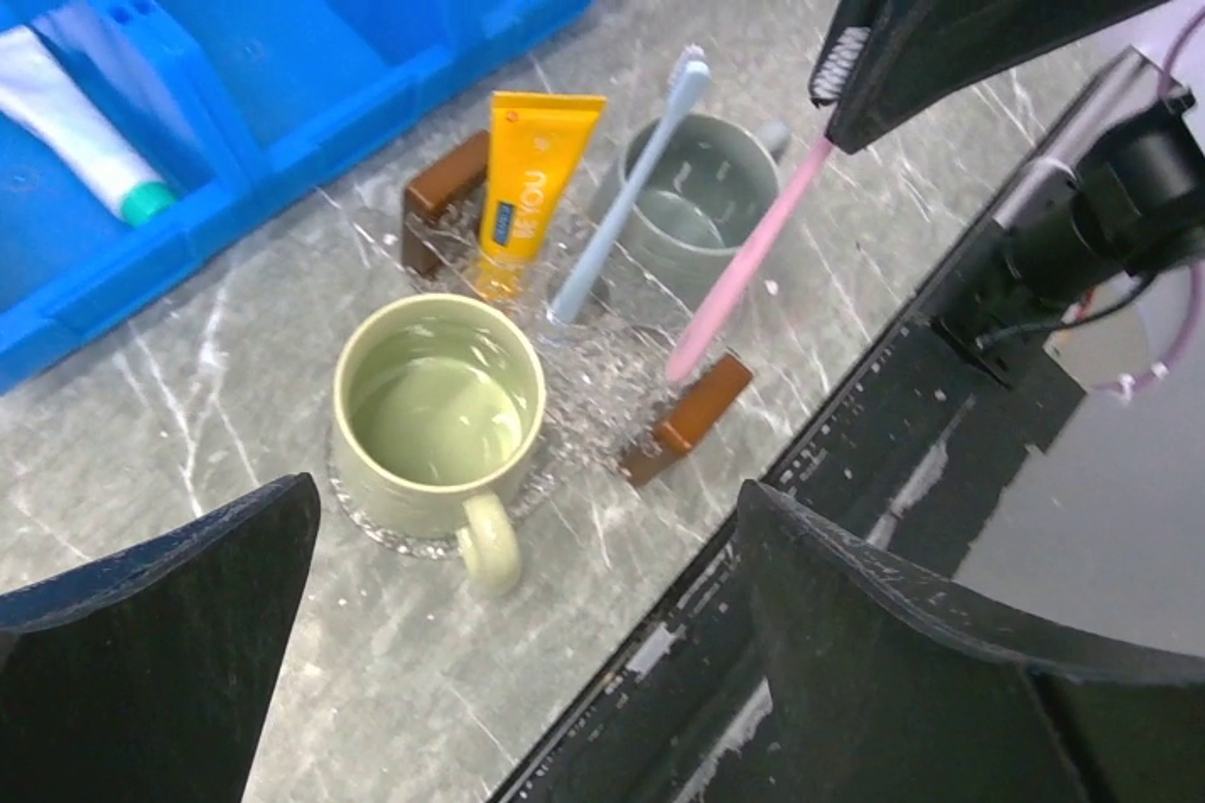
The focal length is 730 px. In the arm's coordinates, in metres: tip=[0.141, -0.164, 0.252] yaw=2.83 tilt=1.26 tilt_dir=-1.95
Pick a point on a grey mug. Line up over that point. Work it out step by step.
Grey mug: at (707, 194)
Going straight down, the gripper lands at: (442, 610)
Error right in the image ≈ 0.141 m
Error up in the image ≈ 0.249 m
Image right, in the arm's axes = (cos(yaw), sin(yaw)) = (cos(2.83), sin(2.83)) = (-0.952, 0.307)
Image up, in the arm's axes = (-sin(yaw), cos(yaw)) = (-0.307, -0.952)
Move = error right × image right + error up × image up = 0.141 × (-0.952, 0.307) + 0.249 × (-0.307, -0.952) = (-0.211, -0.194) m
New position = tip + move = (0.141, -0.164) + (-0.211, -0.194) = (-0.070, -0.358) m
Distance to move = √((-0.211)² + (-0.194)²) = 0.287 m
Lined up already (within 0.02 m)? 0.287 ≥ 0.02, so no
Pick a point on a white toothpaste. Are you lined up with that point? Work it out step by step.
White toothpaste: at (7, 68)
Going straight down, the gripper lands at: (442, 610)
Error right in the image ≈ -0.261 m
Error up in the image ≈ 0.277 m
Image right, in the arm's axes = (cos(yaw), sin(yaw)) = (cos(2.83), sin(2.83)) = (-0.952, 0.307)
Image up, in the arm's axes = (-sin(yaw), cos(yaw)) = (-0.307, -0.952)
Move = error right × image right + error up × image up = -0.261 × (-0.952, 0.307) + 0.277 × (-0.307, -0.952) = (0.163, -0.344) m
New position = tip + move = (0.141, -0.164) + (0.163, -0.344) = (0.304, -0.508) m
Distance to move = √(0.163² + (-0.344)²) = 0.381 m
Lined up (within 0.02 m)? 0.381 ≥ 0.02, so no
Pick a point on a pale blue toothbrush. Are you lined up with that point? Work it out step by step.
Pale blue toothbrush: at (692, 71)
Going straight down, the gripper lands at: (442, 610)
Error right in the image ≈ 0.066 m
Error up in the image ≈ 0.177 m
Image right, in the arm's axes = (cos(yaw), sin(yaw)) = (cos(2.83), sin(2.83)) = (-0.952, 0.307)
Image up, in the arm's axes = (-sin(yaw), cos(yaw)) = (-0.307, -0.952)
Move = error right × image right + error up × image up = 0.066 × (-0.952, 0.307) + 0.177 × (-0.307, -0.952) = (-0.117, -0.148) m
New position = tip + move = (0.141, -0.164) + (-0.117, -0.148) = (0.024, -0.312) m
Distance to move = √((-0.117)² + (-0.148)²) = 0.189 m
Lined up (within 0.02 m)? 0.189 ≥ 0.02, so no
